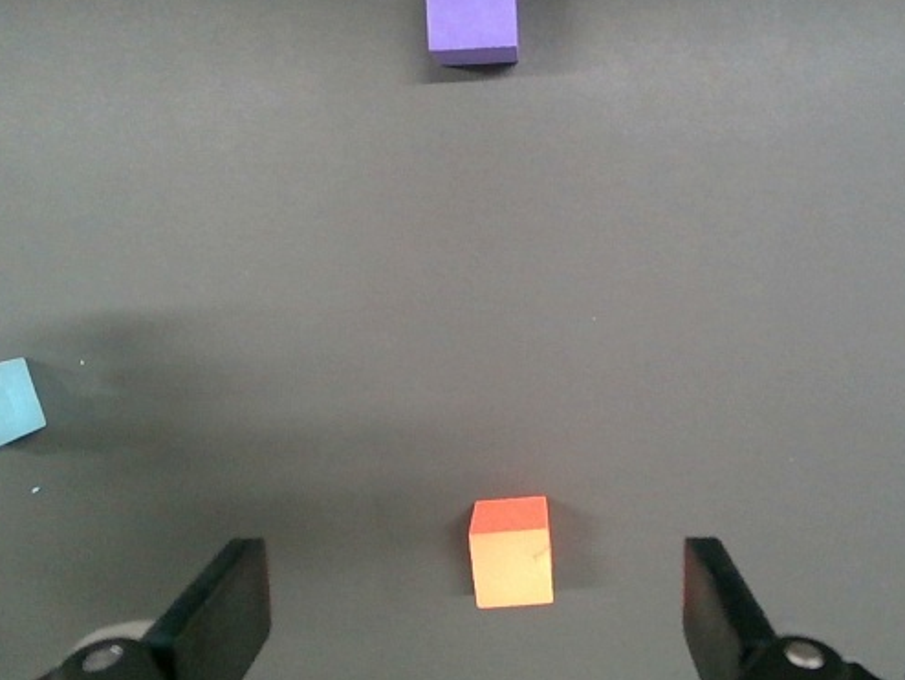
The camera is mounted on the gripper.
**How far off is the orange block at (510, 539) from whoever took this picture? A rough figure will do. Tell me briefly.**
Looks like 22 inches.

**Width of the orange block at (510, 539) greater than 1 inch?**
Yes.

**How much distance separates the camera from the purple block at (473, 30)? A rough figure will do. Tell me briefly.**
19 inches from the camera.

